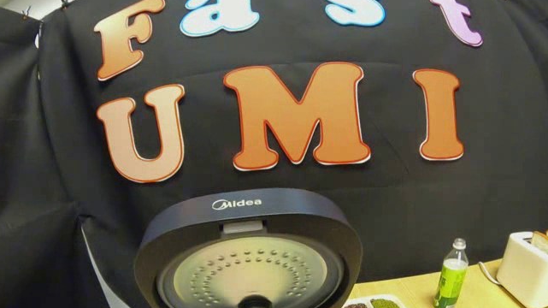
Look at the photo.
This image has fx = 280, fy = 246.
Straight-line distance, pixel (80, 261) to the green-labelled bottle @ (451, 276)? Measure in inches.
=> 47.3 in
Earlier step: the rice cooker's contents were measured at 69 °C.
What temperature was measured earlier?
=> 69 °C
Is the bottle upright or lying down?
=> The bottle is standing upright.
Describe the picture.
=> A dark Midea appliance lid with a dotted metal inner side stands in front of a black cloth decorated with large colourful letters, with a green-labelled bottle and part of a toaster on a table to the right.
